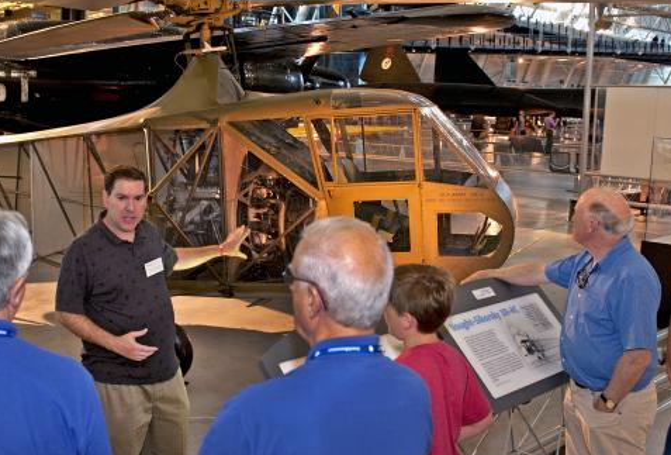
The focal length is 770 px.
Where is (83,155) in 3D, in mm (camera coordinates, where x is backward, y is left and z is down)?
(-7029, 2371, -674)

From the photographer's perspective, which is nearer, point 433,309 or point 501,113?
point 433,309

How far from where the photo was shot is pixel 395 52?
58.7ft

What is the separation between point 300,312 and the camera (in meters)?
1.67

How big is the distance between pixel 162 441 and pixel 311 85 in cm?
1117

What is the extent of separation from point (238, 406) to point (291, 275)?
305 millimetres

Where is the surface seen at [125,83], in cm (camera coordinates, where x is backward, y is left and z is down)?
(-1066, 299, -204)

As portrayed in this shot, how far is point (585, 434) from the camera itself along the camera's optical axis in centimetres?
333

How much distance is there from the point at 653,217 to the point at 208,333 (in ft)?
13.9

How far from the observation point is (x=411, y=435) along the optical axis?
1.65 metres

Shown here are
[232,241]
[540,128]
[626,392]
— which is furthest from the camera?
[540,128]

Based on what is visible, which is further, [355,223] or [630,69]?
[630,69]

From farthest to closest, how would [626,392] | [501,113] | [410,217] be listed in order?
[501,113] → [410,217] → [626,392]

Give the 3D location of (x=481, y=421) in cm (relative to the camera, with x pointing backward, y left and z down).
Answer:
(-241, -44, 59)

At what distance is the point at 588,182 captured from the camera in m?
11.7

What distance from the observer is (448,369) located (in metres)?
2.26

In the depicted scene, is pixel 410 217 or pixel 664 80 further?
pixel 664 80

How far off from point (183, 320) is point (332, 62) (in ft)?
93.0

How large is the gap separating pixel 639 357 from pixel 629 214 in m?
0.56

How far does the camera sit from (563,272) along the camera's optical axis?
359 centimetres

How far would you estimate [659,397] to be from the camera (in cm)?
577

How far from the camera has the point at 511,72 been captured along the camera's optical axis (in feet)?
165

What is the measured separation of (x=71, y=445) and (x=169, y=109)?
17.2 feet
